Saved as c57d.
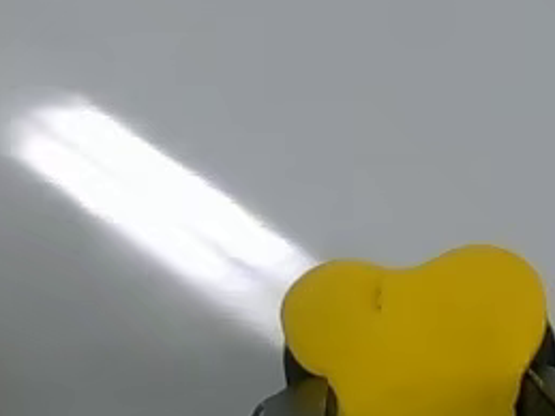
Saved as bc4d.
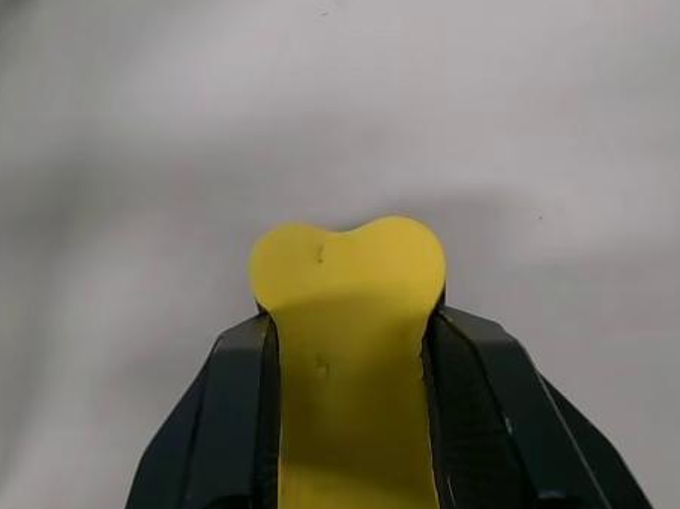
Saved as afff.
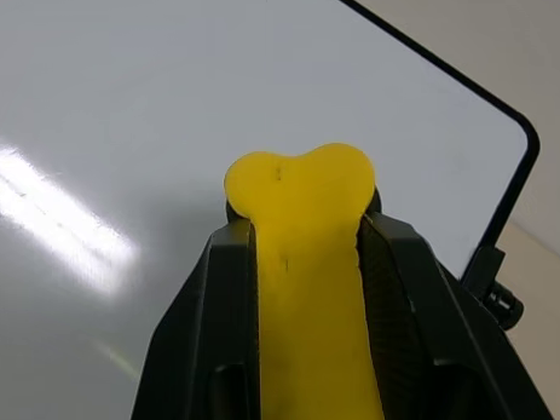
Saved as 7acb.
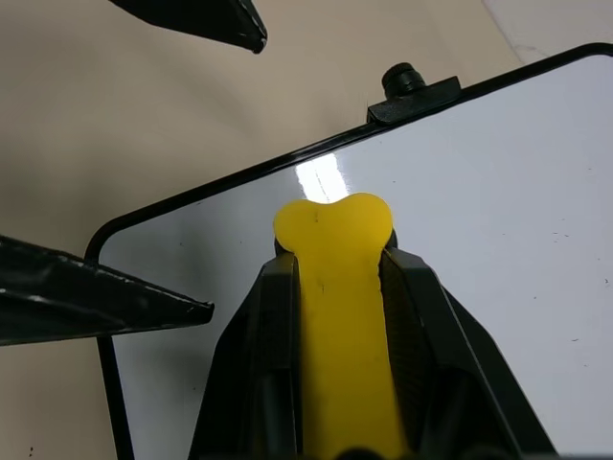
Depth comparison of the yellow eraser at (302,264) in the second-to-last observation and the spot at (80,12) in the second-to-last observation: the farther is the spot at (80,12) in the second-to-last observation.
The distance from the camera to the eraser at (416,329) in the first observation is 0.101 m.
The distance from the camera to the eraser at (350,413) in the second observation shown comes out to 0.094 m.
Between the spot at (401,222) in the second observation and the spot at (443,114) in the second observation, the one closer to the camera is the spot at (401,222) in the second observation.
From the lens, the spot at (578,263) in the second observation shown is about 0.113 m away.
